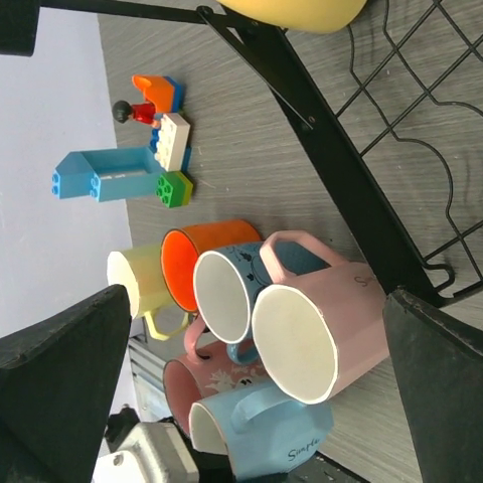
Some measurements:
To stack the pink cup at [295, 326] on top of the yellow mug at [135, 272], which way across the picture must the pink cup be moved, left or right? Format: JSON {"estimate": "left"}
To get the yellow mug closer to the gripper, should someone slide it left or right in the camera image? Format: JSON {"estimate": "right"}
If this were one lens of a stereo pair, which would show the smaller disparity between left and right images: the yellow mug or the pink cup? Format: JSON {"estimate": "the yellow mug"}
